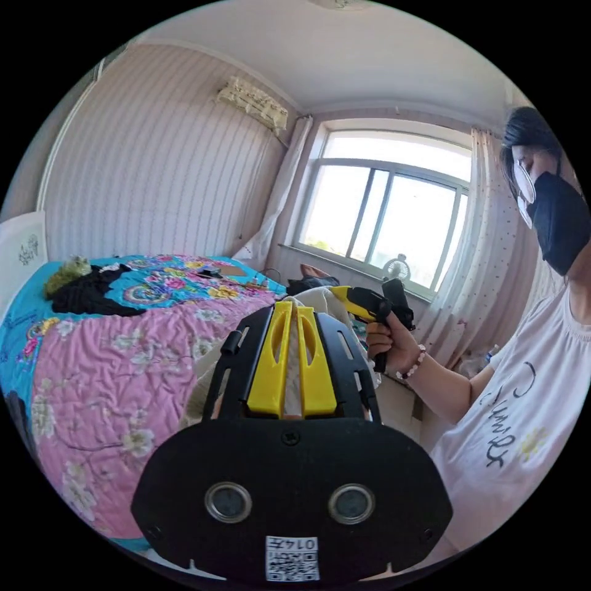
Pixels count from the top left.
Along the camera's optical axis, how much farther is the point at (289, 235) than the point at (436, 206)?
Answer:
3.9 feet
How far back from the lens is the point at (187, 189)?
Answer:
5.7 feet
At what distance from the camera does the point at (171, 402) appear?
Answer:
1.5 feet
Depth reading at the point at (205, 345)?
Answer:
2.6 feet
Can you tell how far the point at (333, 217) is from the camera?
Answer:
8.4 feet
If you stretched a string from the point at (289, 235) straight to the point at (205, 345), how long would it be?
Answer:
8.1 feet
The point at (305, 154): less than 19 feet from camera? Return a boolean.
Answer:
True
